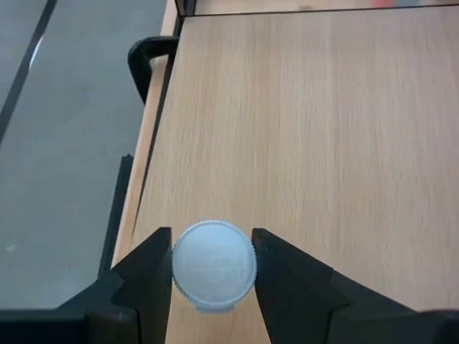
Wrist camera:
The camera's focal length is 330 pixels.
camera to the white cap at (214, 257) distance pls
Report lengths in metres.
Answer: Depth: 0.10 metres.
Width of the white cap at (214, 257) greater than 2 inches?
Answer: No.
